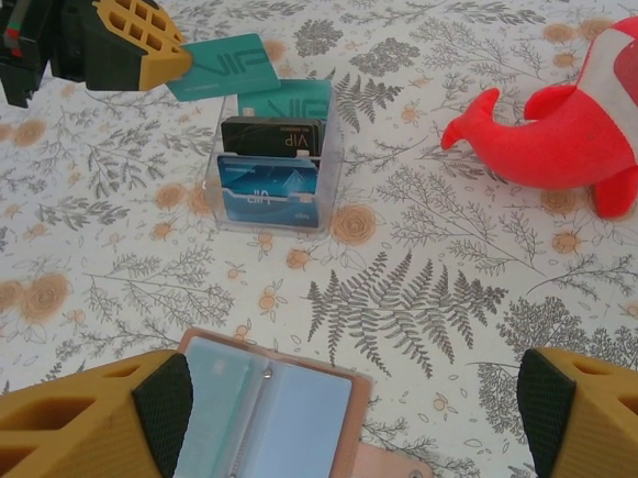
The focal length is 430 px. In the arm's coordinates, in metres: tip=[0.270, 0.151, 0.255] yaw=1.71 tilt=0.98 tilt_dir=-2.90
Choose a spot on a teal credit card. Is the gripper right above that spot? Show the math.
Teal credit card: pixel (233, 65)
Going straight down, the gripper lands at: (410, 427)
Error right in the image ≈ -0.106 m
Error up in the image ≈ 0.235 m
Image right, in the arm's axes = (cos(yaw), sin(yaw)) = (cos(1.71), sin(1.71)) = (-0.139, 0.990)
Image up, in the arm's axes = (-sin(yaw), cos(yaw)) = (-0.990, -0.139)
Move = error right × image right + error up × image up = -0.106 × (-0.139, 0.990) + 0.235 × (-0.990, -0.139) = (-0.218, -0.138) m
New position = tip + move = (0.270, 0.151) + (-0.218, -0.138) = (0.052, 0.013) m
Distance to move = √((-0.218)² + (-0.138)²) = 0.258 m
Lined up (within 0.02 m)? 0.258 ≥ 0.02, so no
